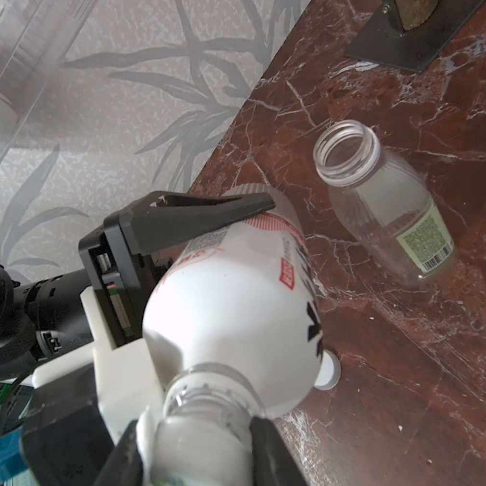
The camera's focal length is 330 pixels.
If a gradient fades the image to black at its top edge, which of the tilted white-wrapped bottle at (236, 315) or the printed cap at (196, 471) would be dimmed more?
the tilted white-wrapped bottle

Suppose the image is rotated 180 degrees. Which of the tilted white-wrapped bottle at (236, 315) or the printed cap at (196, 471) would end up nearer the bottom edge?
the tilted white-wrapped bottle

